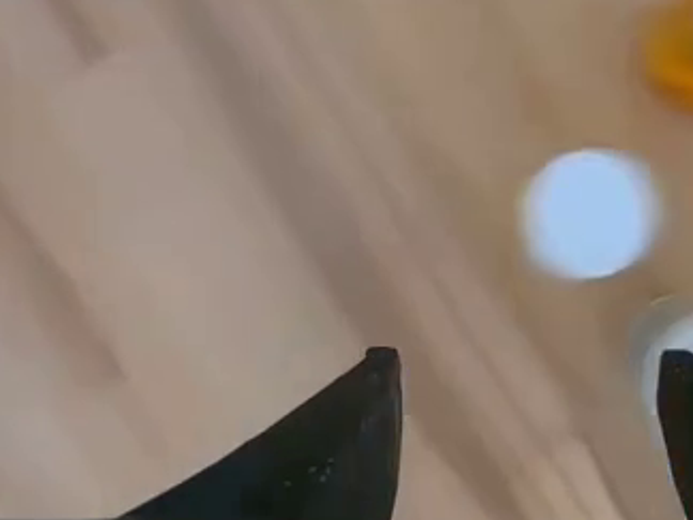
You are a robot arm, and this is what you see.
In camera coordinates, point (418, 86) has a depth of 20 centimetres.
Measured in 3D, the distance from point (99, 514) to point (418, 86) is 30 centimetres.
The camera sees point (563, 493) at a depth of 35 centimetres.
Going straight from point (13, 441) to point (563, 493) covers 28 centimetres.
Point (311, 18) is at a depth of 34 centimetres.
Along the camera's viewing axis, point (279, 180) is 35 centimetres out.
